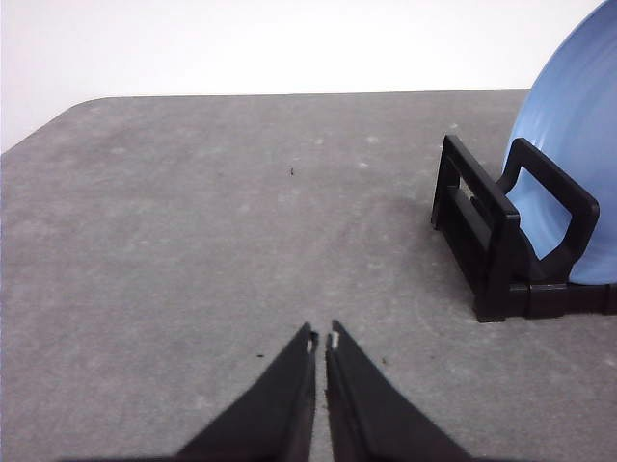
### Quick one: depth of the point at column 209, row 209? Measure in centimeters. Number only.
40

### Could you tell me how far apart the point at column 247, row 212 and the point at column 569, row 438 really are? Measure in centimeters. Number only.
29

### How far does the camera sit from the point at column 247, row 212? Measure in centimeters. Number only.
40

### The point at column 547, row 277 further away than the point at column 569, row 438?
yes

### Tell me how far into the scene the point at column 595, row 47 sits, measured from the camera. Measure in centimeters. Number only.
32

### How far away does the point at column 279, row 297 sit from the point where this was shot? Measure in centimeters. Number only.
30

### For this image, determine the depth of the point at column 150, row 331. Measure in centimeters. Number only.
28

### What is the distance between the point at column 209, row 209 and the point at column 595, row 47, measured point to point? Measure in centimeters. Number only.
33

